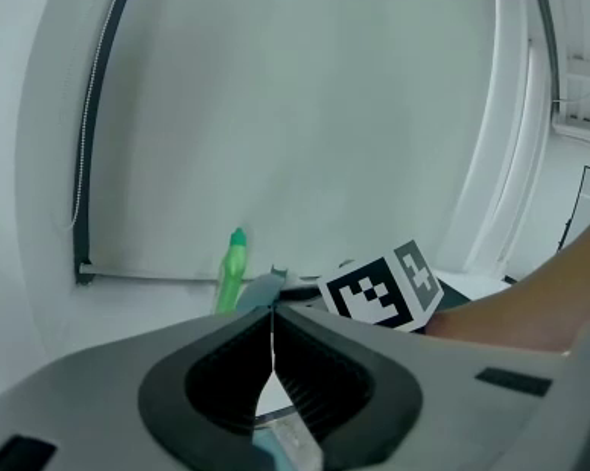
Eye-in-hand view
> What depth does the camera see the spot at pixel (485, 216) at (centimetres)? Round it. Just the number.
103
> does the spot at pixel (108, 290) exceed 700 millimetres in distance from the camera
No
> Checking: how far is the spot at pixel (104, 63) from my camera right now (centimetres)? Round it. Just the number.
25
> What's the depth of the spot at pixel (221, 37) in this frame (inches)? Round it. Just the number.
13
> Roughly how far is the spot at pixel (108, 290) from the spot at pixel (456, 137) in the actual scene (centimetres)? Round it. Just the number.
138
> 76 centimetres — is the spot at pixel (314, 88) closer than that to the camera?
Yes
